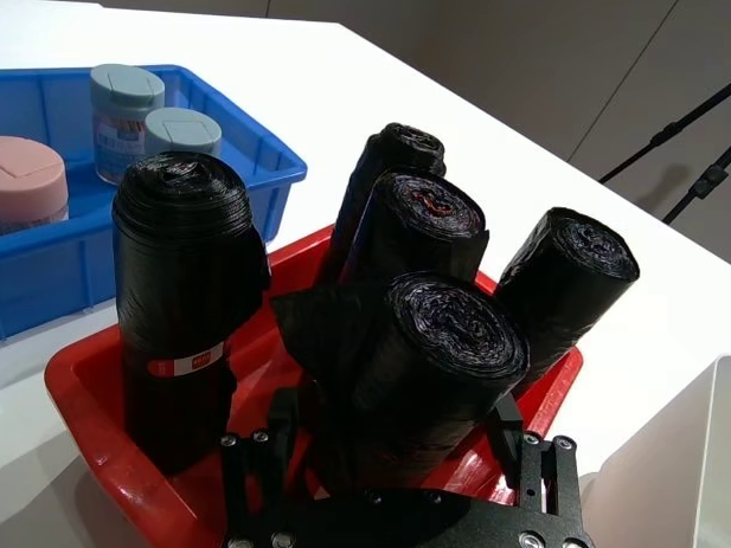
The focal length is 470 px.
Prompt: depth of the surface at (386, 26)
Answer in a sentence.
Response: I'd say 80.2 inches.

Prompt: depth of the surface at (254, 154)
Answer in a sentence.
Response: I'd say 15.6 inches.

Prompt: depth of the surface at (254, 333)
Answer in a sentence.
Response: I'd say 12.0 inches.

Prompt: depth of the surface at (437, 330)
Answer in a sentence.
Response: I'd say 5.2 inches.

